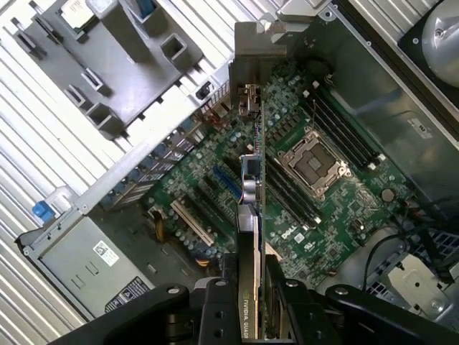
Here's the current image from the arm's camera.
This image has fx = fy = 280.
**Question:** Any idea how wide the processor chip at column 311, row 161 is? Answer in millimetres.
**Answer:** The breadth of the processor chip at column 311, row 161 is about 81mm.

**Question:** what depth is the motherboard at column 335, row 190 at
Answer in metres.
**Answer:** The distance from the camera to the motherboard at column 335, row 190 is 0.433m.

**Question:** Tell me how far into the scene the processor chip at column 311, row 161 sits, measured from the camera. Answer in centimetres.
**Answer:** The depth of the processor chip at column 311, row 161 is 43.1cm.

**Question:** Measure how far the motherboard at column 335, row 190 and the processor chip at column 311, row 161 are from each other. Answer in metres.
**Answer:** The distance from the motherboard at column 335, row 190 to the processor chip at column 311, row 161 is 0.057m.

